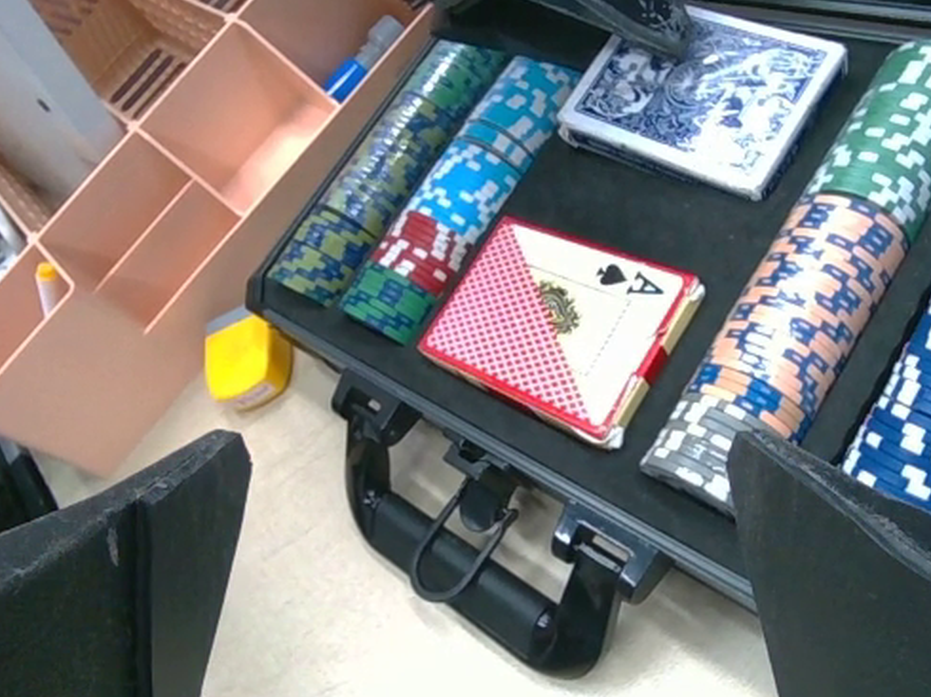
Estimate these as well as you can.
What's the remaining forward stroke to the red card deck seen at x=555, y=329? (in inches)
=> 4.4 in
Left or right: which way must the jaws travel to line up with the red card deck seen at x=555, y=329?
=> Right
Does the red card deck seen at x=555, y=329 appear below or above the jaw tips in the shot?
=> Above
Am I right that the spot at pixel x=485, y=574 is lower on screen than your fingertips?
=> Yes
